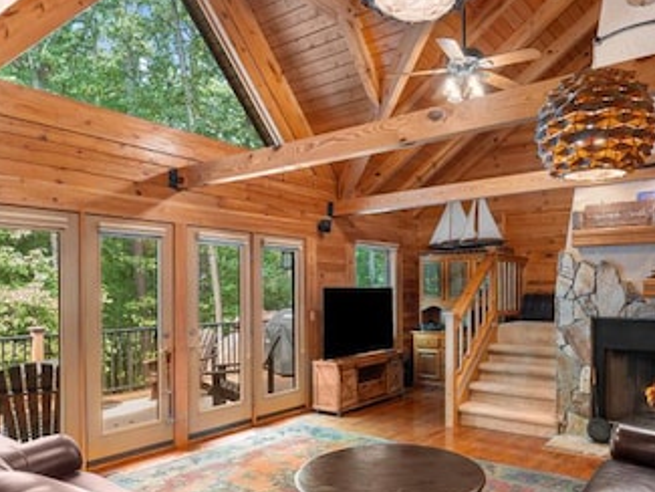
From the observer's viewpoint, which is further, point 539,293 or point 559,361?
point 539,293

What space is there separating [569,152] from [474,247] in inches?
217

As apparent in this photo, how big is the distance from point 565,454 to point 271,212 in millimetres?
3948

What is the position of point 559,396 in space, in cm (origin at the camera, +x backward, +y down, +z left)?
(-469, 150, -232)

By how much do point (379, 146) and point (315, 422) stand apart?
333cm

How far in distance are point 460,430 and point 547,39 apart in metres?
4.65

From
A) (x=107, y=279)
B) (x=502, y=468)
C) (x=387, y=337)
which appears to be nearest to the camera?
(x=502, y=468)

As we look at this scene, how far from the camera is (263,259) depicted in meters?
5.89

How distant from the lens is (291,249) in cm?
622

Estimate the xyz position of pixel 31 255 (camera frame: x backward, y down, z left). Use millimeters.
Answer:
(-4317, 101, 2231)

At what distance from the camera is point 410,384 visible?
747 cm

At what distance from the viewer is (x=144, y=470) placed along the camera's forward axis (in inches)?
165

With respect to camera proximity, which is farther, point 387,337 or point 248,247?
point 387,337

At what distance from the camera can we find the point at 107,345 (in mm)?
4617

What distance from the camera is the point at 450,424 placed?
5.17m

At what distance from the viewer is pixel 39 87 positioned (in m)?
4.47

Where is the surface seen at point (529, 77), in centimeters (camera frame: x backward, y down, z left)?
(-617, -204, -251)

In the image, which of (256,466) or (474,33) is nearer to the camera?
(256,466)

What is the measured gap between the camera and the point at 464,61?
12.4 ft

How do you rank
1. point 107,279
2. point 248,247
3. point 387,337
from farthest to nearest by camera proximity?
point 387,337
point 248,247
point 107,279

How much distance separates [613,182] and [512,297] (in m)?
2.68

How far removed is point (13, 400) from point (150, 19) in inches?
134

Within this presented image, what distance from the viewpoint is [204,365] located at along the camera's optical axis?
531 centimetres
